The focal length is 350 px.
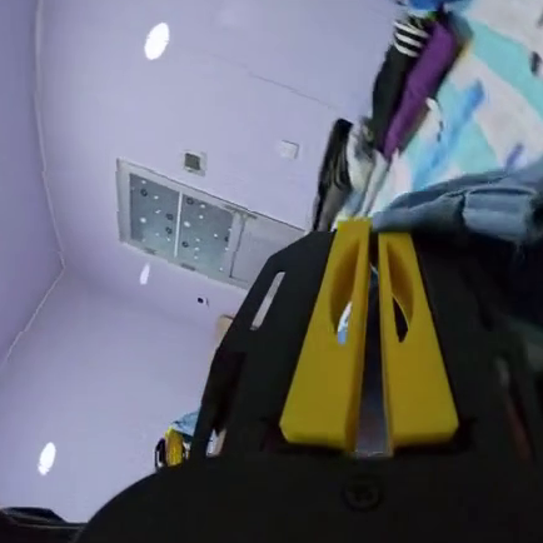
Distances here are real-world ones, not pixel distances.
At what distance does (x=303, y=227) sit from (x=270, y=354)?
213.1 cm

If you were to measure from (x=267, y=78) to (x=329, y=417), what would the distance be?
1.748 m

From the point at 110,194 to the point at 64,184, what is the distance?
1.482 ft

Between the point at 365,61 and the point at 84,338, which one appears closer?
the point at 365,61

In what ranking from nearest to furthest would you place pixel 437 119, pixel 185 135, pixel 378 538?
1. pixel 378 538
2. pixel 437 119
3. pixel 185 135

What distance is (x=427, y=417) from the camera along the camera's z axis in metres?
0.060

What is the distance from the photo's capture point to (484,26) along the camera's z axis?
1.359 feet

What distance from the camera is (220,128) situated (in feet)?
5.935

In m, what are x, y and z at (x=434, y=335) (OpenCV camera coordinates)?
(0.035, 0.015, 0.073)

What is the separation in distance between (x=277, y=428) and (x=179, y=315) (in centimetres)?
337.0

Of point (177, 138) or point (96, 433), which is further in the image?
point (96, 433)

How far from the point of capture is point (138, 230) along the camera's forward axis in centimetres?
263.0

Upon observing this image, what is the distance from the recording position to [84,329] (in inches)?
118.96

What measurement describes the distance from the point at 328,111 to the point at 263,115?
1.100 feet

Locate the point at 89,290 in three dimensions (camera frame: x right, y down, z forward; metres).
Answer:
(-1.754, 0.217, 3.283)

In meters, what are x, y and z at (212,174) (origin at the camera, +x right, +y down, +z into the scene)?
(-0.365, -0.553, 2.054)

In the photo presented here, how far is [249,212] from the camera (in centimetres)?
218.5

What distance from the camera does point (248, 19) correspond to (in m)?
1.365

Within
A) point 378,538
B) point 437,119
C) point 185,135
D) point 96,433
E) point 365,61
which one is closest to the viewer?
point 378,538

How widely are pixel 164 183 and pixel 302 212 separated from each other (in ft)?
2.959

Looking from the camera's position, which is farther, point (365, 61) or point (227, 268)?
point (227, 268)

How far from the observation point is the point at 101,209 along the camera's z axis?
256.2 cm

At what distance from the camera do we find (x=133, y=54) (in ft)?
5.318
